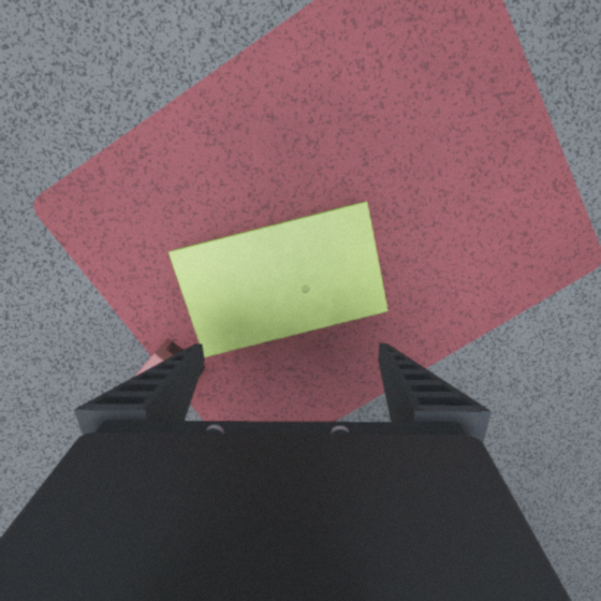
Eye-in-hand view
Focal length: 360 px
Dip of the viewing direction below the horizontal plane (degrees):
76 degrees
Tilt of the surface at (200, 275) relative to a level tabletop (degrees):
0 degrees
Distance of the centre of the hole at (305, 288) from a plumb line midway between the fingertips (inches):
0.6 inches
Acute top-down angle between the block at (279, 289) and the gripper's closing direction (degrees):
13 degrees
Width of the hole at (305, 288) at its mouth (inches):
0.2 inches
